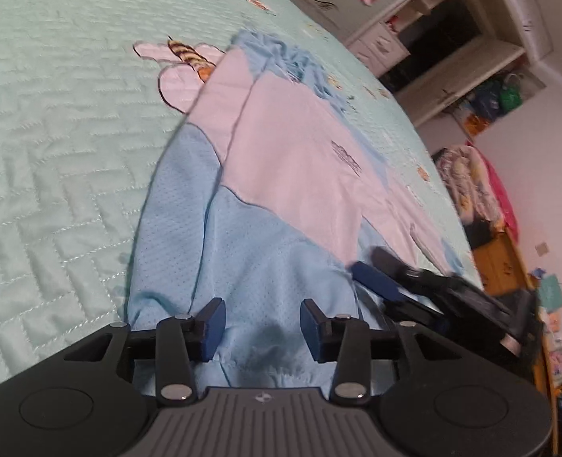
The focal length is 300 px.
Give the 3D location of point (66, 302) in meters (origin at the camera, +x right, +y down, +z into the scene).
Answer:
(-0.088, 0.030, 0.096)

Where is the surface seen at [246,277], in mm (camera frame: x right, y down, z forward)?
(-19, 27, 161)

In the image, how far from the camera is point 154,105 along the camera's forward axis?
0.614ft

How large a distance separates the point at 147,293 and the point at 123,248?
0.088ft

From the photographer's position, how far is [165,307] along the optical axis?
4.87 inches

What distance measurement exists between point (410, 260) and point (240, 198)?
0.941 ft

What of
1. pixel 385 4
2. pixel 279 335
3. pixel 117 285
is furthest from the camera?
pixel 385 4

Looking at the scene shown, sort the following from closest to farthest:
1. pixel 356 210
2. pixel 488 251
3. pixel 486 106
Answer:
pixel 356 210
pixel 488 251
pixel 486 106

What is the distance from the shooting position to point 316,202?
0.834ft

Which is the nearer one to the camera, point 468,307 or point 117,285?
point 117,285

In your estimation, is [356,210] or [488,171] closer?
[356,210]

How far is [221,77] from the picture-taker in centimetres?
25.2

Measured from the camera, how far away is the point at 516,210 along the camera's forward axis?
169.1 cm

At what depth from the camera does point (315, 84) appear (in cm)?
44.4

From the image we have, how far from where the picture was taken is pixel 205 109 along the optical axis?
210mm

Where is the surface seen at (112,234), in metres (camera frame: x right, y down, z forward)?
(-0.081, 0.002, 0.127)

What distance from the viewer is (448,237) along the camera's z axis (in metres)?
0.72

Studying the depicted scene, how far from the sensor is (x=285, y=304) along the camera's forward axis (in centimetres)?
16.8

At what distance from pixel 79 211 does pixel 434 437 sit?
6.18 inches

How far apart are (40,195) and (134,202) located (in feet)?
0.17

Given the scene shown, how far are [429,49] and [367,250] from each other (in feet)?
13.96

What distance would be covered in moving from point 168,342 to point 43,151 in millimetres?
120
